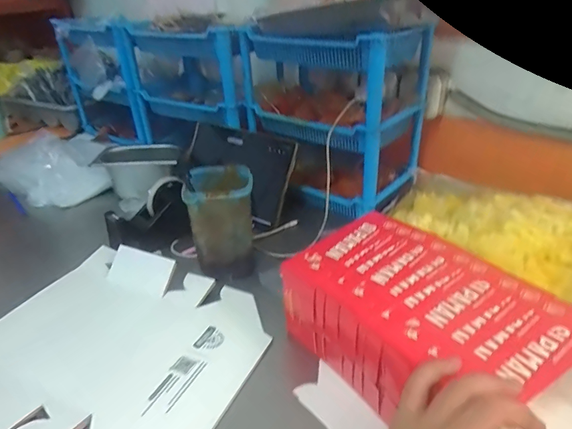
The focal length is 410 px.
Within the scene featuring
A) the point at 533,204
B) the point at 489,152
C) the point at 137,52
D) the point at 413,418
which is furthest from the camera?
the point at 137,52

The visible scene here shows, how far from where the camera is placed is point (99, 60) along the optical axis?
979 millimetres

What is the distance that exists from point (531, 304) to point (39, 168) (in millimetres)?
913

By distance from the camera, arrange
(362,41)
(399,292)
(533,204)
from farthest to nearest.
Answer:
(533,204), (362,41), (399,292)

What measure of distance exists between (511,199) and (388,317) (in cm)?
41.2

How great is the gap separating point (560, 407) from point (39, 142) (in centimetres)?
103.0

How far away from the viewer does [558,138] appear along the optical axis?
2.301ft

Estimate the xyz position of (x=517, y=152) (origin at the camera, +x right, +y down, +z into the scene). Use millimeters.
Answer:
(429, -114, 748)

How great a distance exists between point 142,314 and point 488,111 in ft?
2.234

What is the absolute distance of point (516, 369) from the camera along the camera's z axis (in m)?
0.326

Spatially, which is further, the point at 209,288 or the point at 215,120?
the point at 215,120

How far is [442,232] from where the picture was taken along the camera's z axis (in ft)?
2.096

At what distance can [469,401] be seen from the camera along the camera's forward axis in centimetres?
28.1

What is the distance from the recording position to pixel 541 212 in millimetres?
620

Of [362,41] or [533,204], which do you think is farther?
[533,204]

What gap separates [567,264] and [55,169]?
0.964m

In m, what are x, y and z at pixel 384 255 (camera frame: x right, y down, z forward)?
(0.114, 0.047, 0.469)

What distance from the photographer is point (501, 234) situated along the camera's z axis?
22.65 inches

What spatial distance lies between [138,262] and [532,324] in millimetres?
511

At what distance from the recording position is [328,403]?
0.449m

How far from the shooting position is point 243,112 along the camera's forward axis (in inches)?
31.77

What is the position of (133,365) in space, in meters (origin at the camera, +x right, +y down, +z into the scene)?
(-0.200, 0.198, 0.536)

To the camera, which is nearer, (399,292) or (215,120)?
(399,292)
